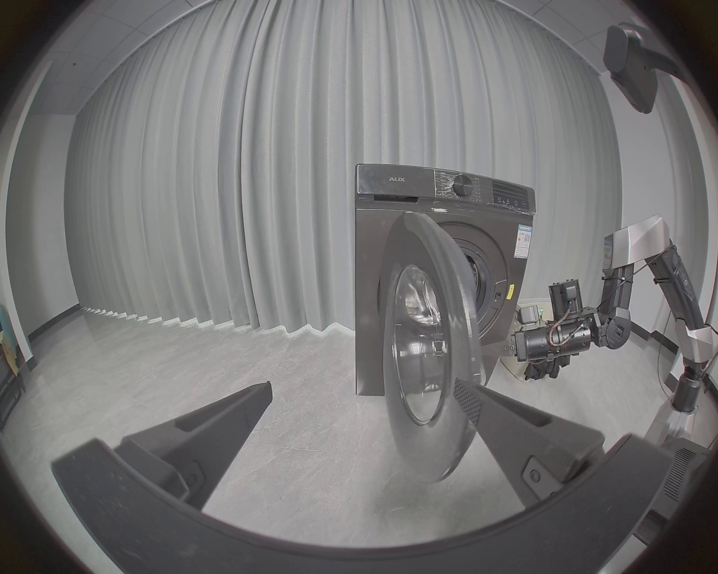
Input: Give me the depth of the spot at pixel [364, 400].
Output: I'd say 28.7 in.
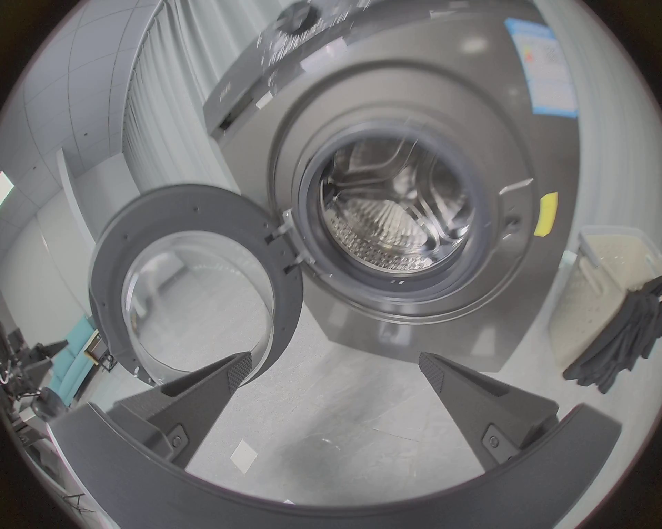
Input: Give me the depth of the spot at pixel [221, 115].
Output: I'd say 9.6 in.
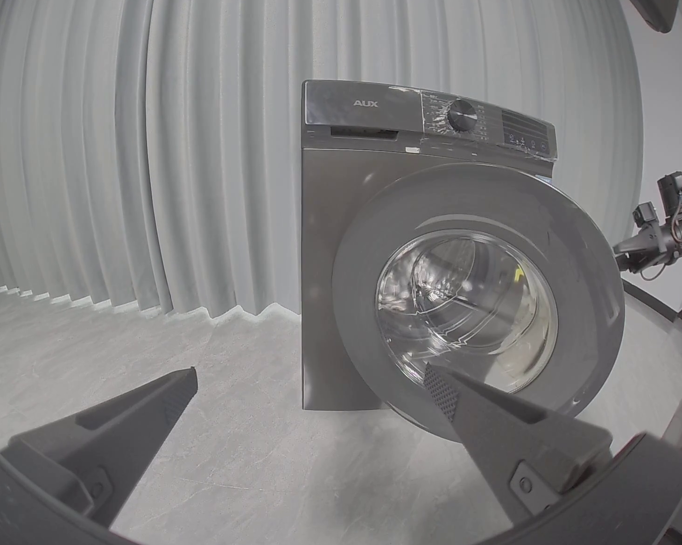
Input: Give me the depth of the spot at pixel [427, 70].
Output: I'd say 30.3 in.
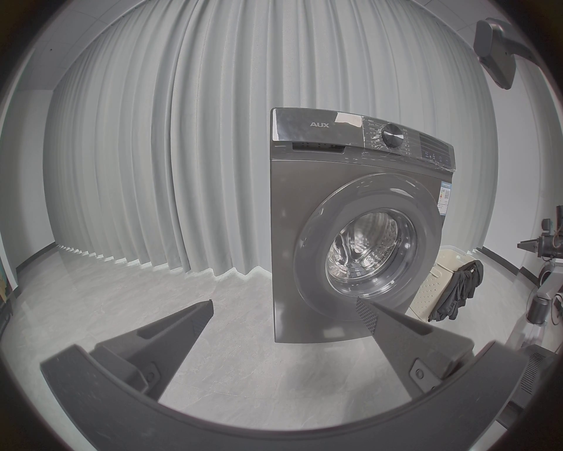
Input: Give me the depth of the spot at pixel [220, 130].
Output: I'd say 29.6 in.
